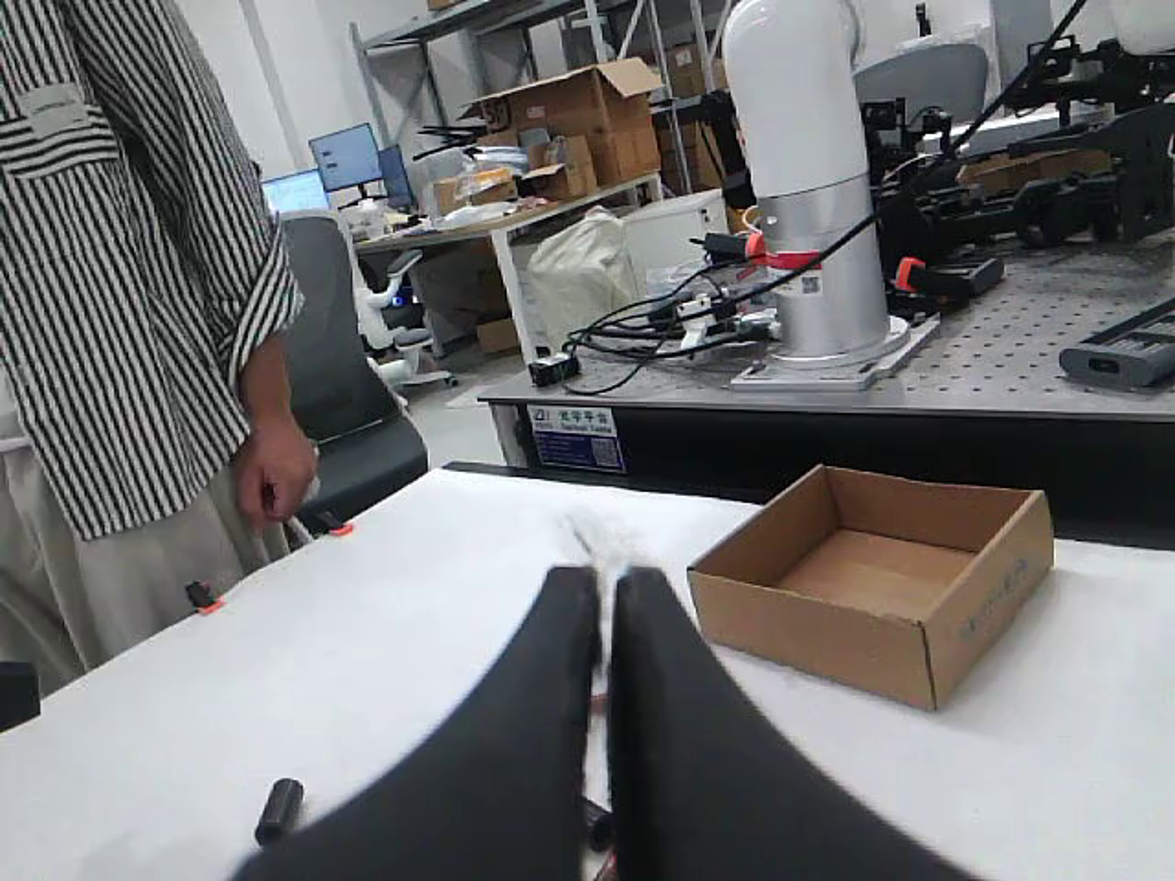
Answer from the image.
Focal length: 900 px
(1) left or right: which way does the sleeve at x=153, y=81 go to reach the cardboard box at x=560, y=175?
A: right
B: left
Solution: A: right
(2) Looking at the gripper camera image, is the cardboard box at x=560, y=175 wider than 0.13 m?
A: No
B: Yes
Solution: B: Yes
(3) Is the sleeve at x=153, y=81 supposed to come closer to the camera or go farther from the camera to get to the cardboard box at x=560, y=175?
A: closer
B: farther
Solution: B: farther
